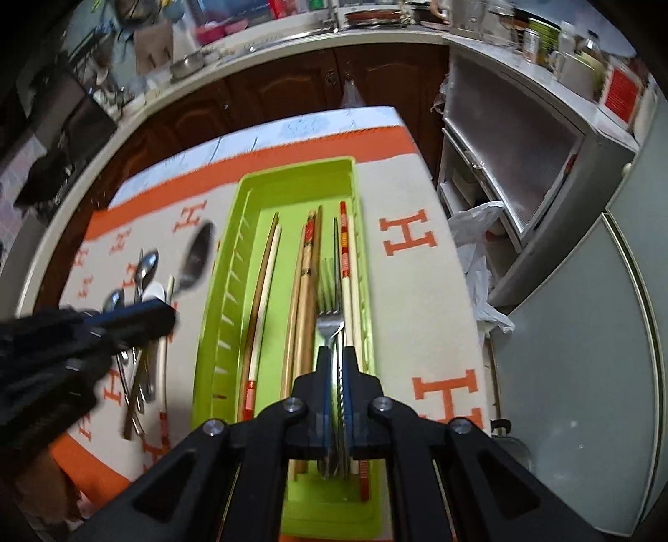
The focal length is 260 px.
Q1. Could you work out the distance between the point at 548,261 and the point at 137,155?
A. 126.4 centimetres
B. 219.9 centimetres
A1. A

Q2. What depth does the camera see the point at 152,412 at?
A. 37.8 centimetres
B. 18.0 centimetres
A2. B

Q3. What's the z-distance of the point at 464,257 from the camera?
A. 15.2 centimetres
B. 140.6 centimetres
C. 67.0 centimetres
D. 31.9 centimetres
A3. C

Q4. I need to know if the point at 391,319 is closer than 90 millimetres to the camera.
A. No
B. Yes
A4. A

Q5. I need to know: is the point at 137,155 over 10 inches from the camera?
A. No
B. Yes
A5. B

